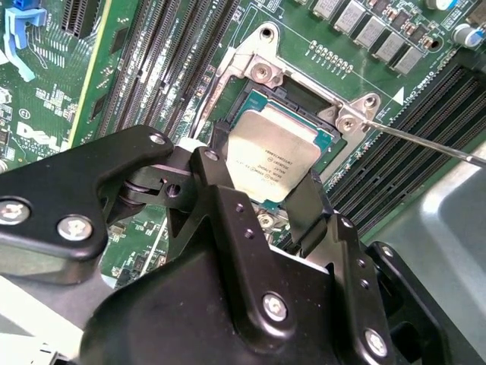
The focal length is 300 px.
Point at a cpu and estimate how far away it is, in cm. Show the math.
Location: (269, 153)
Edges: (232, 130), (305, 174)
Apparent size = √((305 - 232)² + (174 - 130)²) = 85 px
Physical size ≈ 4.2 cm
Distance = focal length × physical size / apparent size = 300 × 4.2 / 85 = 14.8 cm
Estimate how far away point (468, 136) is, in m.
0.143
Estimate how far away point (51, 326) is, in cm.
5.6
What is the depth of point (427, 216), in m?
0.162
